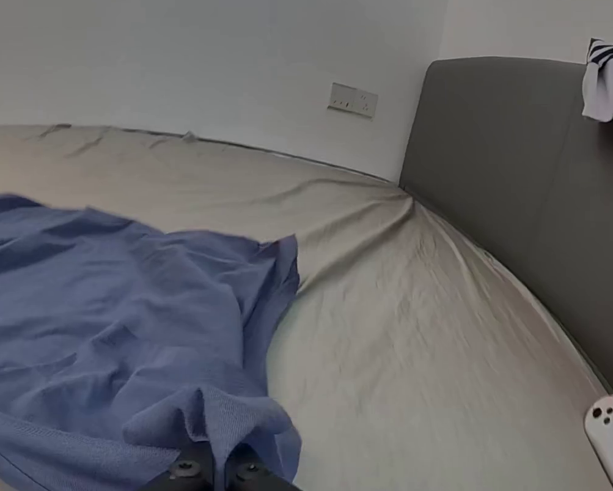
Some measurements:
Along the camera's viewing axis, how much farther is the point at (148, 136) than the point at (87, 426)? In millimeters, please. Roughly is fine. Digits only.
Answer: 921
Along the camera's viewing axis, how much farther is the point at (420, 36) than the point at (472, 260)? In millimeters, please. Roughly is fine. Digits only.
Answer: 444
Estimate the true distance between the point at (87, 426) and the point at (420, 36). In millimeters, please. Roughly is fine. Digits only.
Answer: 1480
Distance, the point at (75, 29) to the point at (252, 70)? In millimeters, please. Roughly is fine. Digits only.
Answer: 677
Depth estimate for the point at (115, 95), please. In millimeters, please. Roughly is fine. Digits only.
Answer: 1076
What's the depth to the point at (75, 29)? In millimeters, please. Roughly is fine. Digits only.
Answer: 929
